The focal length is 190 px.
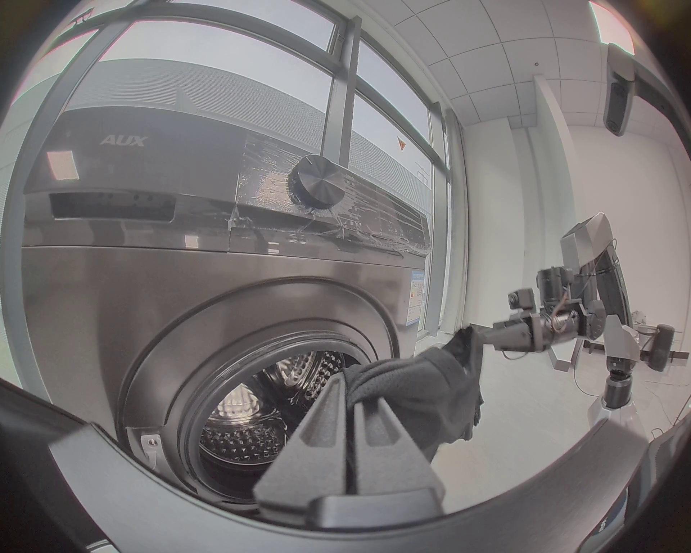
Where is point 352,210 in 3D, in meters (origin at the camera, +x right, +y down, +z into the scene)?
(0.009, -0.083, 0.226)

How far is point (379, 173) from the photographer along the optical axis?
1.266m

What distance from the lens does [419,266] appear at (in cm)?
37.5

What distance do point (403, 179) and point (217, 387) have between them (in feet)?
5.772

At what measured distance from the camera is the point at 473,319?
6.694 feet

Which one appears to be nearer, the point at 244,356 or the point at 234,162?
the point at 234,162

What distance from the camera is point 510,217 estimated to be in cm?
170.3

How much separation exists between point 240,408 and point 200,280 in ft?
1.636

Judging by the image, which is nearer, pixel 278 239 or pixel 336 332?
pixel 278 239

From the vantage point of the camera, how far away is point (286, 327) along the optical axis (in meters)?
0.201

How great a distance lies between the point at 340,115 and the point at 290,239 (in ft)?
3.619

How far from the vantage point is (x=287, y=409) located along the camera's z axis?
0.499 metres

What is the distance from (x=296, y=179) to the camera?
0.168 m

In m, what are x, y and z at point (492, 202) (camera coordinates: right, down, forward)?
(1.801, -0.906, 1.824)

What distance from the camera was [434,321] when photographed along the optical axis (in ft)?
6.418

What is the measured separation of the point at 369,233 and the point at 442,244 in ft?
6.351

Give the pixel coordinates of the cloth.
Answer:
(424, 396)

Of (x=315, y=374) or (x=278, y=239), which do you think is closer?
(x=278, y=239)
